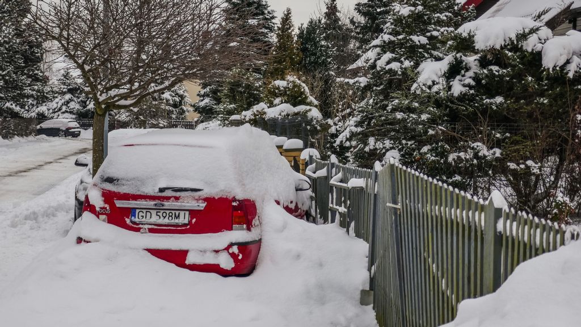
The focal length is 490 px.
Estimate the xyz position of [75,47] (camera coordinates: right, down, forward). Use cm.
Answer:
(-346, -187, 789)

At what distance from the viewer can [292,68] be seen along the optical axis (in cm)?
2930

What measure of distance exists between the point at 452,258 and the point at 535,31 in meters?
8.94

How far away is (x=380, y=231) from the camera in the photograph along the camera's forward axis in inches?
178

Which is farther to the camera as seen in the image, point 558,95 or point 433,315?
point 558,95

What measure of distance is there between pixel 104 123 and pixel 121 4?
224 cm

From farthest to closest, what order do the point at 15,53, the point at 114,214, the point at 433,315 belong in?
the point at 15,53, the point at 114,214, the point at 433,315

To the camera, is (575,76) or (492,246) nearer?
(492,246)

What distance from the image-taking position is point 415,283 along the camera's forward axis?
340 centimetres

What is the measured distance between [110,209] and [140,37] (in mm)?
4535

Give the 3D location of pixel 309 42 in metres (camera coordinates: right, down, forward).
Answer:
(1.52, -9.65, 39.22)

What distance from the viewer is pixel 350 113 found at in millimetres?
22656

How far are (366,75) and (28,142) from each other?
18.5 m

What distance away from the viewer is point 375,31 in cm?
3534

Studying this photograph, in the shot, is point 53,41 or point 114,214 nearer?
point 114,214

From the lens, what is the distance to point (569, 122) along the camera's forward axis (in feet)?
28.2

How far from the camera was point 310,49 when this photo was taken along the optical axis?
38844 mm

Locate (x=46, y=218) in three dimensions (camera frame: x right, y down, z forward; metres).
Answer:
(-4.15, 0.94, 8.33)

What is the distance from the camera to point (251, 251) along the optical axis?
14.5ft

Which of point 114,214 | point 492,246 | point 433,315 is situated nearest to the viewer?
point 492,246

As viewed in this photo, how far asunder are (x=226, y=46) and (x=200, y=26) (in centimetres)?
58

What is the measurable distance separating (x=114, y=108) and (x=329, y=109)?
19.5 m

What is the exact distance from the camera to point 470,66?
10.9 metres
